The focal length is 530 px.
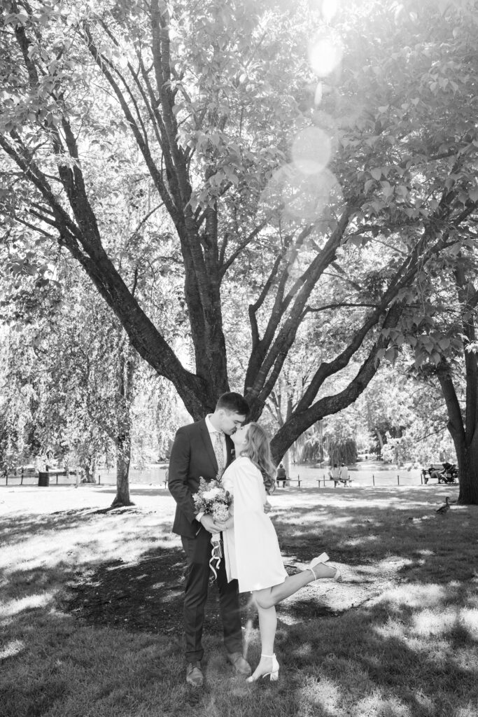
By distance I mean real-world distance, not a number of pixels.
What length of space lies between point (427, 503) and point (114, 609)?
12.9 metres

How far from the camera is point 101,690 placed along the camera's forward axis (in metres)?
4.00

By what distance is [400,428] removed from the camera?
55562mm

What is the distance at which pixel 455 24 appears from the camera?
5.64m

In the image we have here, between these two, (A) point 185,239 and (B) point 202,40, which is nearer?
(B) point 202,40

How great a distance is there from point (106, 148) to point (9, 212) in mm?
1821

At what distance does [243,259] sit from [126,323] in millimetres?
3846

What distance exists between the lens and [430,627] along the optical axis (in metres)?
5.05

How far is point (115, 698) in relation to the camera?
386 centimetres

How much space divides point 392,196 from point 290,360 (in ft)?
48.1

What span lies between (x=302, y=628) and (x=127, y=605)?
229 centimetres

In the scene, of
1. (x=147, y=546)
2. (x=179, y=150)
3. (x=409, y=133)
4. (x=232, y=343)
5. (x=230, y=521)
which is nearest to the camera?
(x=230, y=521)

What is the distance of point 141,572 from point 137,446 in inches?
385

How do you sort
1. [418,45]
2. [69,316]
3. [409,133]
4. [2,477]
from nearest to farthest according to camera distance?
1. [418,45]
2. [409,133]
3. [69,316]
4. [2,477]

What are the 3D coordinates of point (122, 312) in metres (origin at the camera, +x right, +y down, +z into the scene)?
(-1.52, -0.60, 6.99)

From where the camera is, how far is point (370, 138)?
5.03 meters

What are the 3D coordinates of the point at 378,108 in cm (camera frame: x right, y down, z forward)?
(136, -245, 523)

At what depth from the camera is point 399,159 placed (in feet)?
18.9

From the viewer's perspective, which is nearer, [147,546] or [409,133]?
[409,133]

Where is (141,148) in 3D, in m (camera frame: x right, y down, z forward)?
(-1.44, -3.09, 7.88)

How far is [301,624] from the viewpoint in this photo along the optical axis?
17.6ft

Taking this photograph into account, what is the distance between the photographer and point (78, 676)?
14.0 ft

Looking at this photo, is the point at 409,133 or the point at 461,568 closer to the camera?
the point at 409,133
